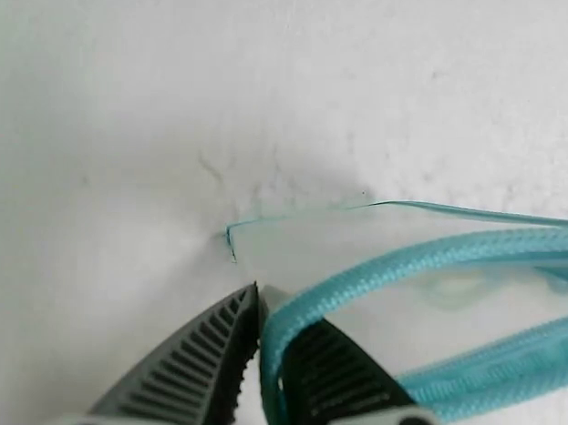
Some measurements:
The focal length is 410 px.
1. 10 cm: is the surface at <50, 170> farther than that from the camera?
yep
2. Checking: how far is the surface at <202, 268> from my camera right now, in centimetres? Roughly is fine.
29
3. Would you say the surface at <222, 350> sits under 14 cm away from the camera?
yep
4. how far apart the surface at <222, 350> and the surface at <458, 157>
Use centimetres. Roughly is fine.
27
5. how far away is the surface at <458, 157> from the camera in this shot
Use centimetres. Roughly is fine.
31
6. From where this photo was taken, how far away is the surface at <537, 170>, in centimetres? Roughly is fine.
31
